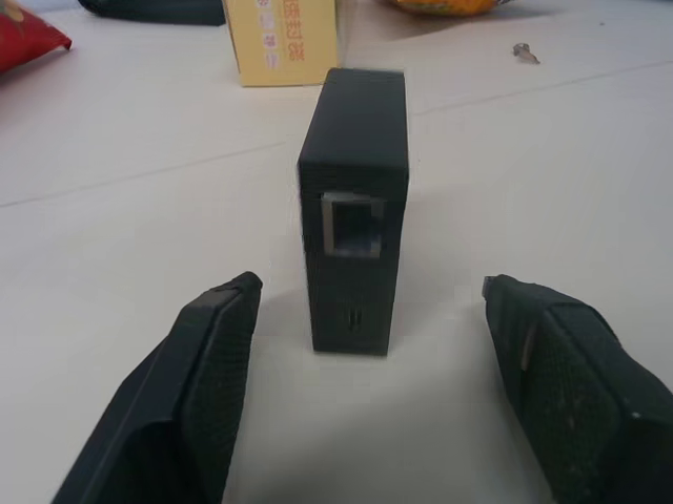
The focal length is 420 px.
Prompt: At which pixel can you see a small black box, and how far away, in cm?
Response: x=354, y=205, 7.3cm

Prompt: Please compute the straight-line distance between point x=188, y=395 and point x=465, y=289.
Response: roughly 8.2cm

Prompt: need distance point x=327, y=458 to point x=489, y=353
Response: roughly 4.6cm

